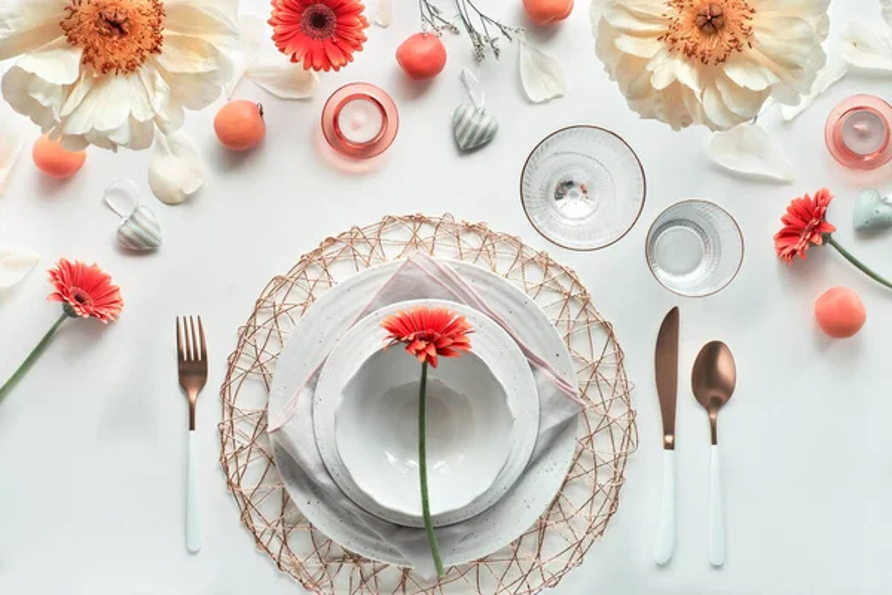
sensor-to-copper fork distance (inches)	45
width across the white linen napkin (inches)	9
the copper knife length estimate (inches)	9
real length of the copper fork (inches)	8
